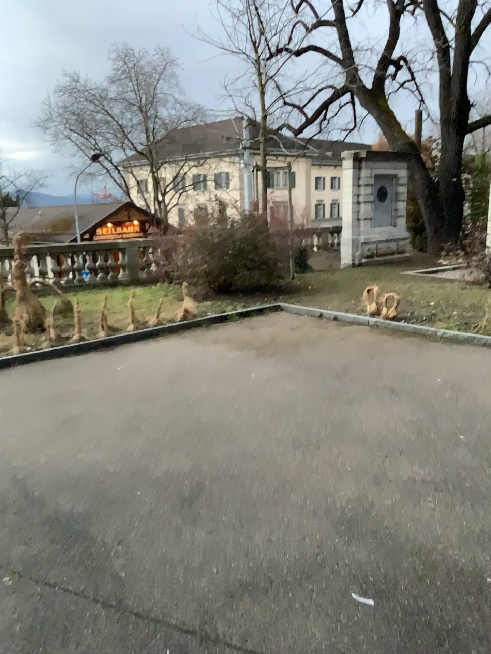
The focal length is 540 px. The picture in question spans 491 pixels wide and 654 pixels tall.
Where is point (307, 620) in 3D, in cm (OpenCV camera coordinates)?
(23, 112, 203)

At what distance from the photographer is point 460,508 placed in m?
2.73

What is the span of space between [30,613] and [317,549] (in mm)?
1211

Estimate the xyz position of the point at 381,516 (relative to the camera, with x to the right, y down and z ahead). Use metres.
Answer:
(0.68, 0.97, 2.70)

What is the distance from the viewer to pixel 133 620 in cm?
206

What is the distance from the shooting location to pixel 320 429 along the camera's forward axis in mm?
3779

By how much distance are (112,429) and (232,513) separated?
4.80 ft

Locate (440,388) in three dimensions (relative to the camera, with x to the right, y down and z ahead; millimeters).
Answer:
(1600, 562, 4457)

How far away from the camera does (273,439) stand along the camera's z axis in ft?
12.0

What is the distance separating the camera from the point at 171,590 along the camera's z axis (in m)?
2.22

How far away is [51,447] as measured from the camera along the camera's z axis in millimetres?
3662

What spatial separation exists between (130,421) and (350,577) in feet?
7.29

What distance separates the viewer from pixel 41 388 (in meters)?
4.89

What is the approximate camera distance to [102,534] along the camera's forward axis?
2.63 m

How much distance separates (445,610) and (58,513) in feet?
6.18

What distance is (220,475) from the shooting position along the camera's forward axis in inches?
125
